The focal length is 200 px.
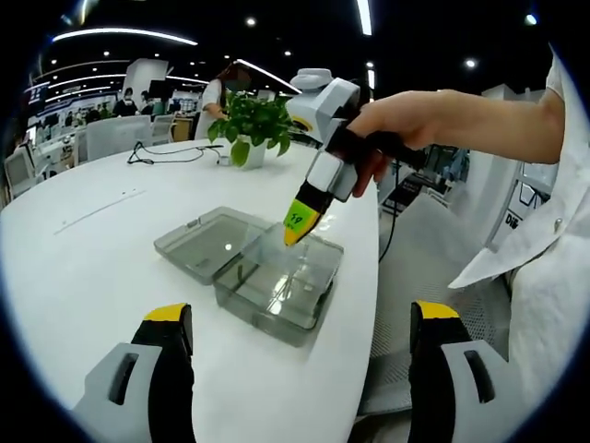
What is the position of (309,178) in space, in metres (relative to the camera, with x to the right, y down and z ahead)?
(0.009, -0.037, 0.171)

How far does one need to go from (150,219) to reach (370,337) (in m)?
0.421

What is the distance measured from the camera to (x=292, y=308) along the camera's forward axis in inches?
8.89

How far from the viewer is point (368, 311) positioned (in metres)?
0.244

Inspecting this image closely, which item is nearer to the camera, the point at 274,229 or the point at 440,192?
the point at 274,229

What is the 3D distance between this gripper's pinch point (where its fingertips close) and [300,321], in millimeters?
114

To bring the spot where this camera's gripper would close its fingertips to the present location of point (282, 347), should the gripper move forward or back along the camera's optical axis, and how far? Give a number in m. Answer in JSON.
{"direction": "forward", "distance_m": 0.060}

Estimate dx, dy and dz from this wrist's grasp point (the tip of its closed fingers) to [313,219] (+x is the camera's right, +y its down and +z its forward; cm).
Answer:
(1.0, -5.9, 6.3)

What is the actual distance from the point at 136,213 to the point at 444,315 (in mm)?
477

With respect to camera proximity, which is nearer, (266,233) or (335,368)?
(335,368)

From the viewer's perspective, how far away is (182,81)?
12.121 feet

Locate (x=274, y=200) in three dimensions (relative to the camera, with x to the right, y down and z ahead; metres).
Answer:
(-0.066, -0.051, 0.502)

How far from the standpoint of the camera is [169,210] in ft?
1.120

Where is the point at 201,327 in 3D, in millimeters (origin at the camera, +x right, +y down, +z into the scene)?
(-107, 116, 168)

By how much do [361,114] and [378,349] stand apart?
0.273 meters

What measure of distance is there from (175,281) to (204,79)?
600.4cm

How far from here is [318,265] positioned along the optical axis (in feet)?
1.019

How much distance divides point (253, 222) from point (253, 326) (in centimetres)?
18.2

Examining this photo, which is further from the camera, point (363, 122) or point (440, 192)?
point (440, 192)

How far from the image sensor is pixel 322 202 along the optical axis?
174 millimetres

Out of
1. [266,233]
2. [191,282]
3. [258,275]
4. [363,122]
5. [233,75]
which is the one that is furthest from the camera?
[233,75]

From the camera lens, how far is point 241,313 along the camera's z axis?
0.189 metres

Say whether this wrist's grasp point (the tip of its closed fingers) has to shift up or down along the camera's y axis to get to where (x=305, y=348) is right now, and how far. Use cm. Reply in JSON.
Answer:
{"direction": "down", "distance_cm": 8.2}

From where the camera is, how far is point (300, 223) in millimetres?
183

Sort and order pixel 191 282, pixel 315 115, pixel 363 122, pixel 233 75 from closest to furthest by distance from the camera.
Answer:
1. pixel 363 122
2. pixel 315 115
3. pixel 191 282
4. pixel 233 75

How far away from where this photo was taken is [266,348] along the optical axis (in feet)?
0.559

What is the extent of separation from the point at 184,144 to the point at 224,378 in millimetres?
1179
